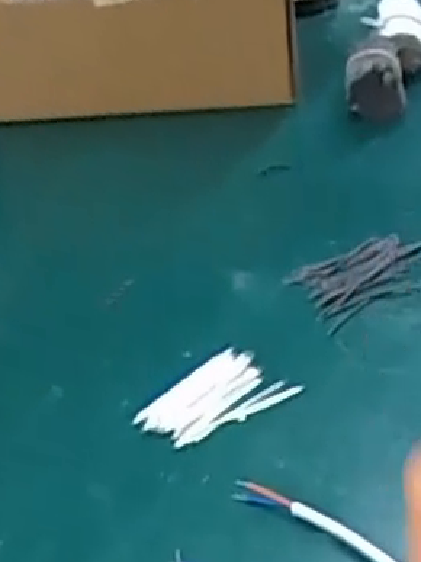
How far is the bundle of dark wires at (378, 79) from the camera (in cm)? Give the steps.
Edges: (375, 45), (375, 124)
True span ≈ 5.1 cm
Apparent span = 124 - 45 = 79 px
Focal length ≈ 1010 px
Distance = focal length × true span / apparent span = 1010 × 5.1 / 79 = 65.2 cm
